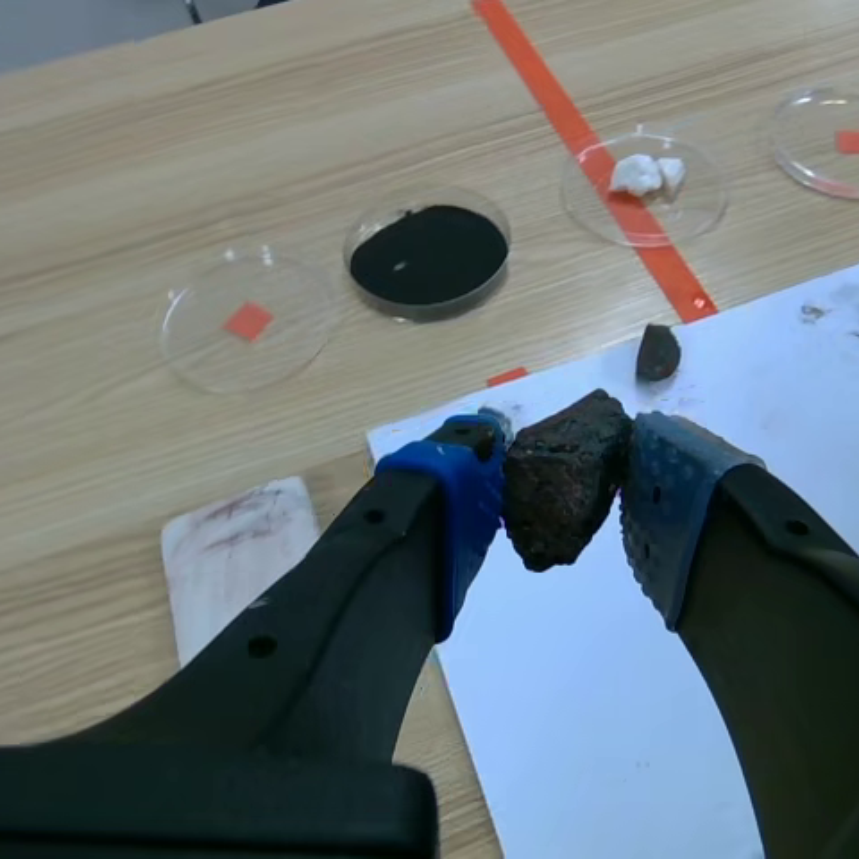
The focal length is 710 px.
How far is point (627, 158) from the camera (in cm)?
40.6
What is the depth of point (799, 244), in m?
0.366
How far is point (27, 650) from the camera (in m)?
0.279
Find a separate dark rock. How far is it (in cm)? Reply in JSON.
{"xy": [568, 464], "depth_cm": 13.2}
